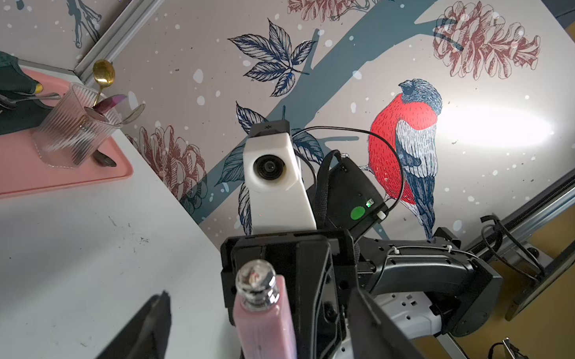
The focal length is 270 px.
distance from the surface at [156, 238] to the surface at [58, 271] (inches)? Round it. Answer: Roughly 8 inches in a straight line.
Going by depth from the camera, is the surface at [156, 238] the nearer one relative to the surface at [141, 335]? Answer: no
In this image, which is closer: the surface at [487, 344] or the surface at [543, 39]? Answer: The surface at [543, 39] sits closer.
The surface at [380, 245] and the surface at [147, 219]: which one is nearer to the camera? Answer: The surface at [380, 245] is closest.
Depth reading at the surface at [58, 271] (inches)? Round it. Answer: That's 13 inches.
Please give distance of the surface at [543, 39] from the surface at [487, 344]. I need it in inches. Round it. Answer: I get 28 inches.
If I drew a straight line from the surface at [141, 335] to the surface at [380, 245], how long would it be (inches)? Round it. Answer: It comes to 13 inches.
